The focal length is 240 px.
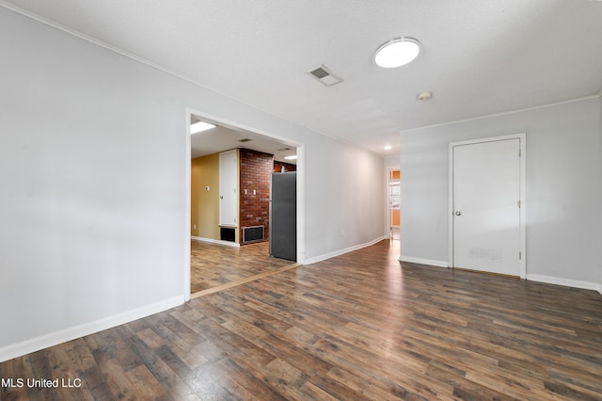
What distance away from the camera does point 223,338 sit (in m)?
2.00

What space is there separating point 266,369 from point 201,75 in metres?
2.91

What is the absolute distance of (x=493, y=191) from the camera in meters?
3.86

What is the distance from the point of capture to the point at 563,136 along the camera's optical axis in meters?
3.38

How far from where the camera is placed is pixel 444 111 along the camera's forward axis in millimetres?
3734

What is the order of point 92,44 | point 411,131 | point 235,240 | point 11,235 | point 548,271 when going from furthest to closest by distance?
point 235,240, point 411,131, point 548,271, point 92,44, point 11,235

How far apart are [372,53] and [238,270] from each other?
3579 mm

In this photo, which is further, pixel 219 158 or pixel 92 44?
pixel 219 158

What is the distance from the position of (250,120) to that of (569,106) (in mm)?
4513

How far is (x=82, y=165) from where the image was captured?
2.06m

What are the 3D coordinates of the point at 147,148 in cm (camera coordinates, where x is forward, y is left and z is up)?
(243, 157, 53)

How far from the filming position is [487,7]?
1.72 meters

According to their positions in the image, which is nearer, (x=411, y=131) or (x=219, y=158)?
(x=411, y=131)

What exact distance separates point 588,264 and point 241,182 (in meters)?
6.48

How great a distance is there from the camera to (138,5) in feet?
5.68

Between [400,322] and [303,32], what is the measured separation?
9.01ft

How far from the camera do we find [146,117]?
7.98 feet

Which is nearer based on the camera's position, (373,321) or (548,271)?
(373,321)

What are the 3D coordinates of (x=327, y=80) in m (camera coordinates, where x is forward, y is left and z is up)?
(2.79, -0.31, 1.41)

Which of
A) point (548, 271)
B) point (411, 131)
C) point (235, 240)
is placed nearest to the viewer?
point (548, 271)

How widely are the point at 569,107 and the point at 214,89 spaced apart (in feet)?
16.0

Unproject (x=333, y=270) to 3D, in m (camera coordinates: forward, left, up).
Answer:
(4.03, -0.55, -1.19)

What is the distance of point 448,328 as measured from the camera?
2.16 meters
